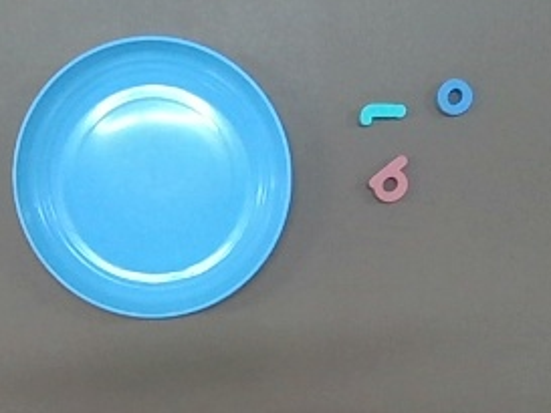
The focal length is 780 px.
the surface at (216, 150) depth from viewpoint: 57.6 centimetres
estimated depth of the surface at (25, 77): 56.6 centimetres
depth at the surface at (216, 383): 59.2 centimetres
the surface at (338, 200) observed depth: 59.3 centimetres
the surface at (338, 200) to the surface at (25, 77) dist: 24.5 centimetres
